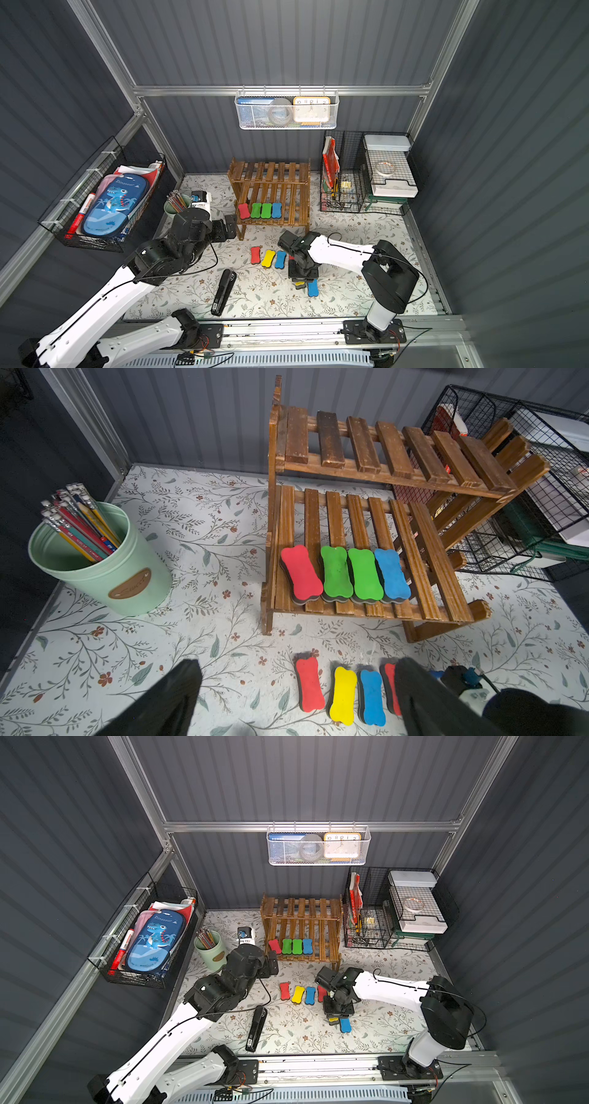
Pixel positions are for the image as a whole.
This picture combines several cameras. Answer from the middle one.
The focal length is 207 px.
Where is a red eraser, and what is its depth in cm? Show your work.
Location: (300, 573)
Edge pixels: (291, 547), (310, 600)
Size in the image = √((310 − 291)² + (600 − 547)²) = 56 px
Physical size ≈ 7.0 cm
Distance = focal length × physical size ÷ size in the image = 207 × 7.0 ÷ 56 = 25.9 cm
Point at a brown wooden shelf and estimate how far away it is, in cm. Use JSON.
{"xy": [366, 508], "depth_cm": 37.4}
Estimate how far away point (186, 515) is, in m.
0.486
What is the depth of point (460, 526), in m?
0.315
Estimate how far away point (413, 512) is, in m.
0.376
